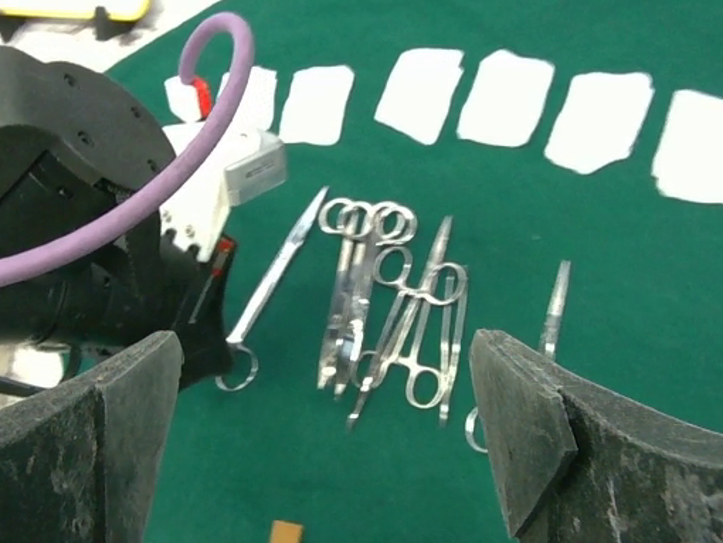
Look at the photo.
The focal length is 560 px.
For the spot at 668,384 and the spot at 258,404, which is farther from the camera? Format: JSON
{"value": "spot at 258,404"}
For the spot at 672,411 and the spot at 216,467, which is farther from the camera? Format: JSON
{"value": "spot at 216,467"}
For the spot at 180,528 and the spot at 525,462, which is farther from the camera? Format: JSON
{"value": "spot at 180,528"}
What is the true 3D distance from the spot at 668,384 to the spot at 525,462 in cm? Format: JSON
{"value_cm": 24.6}
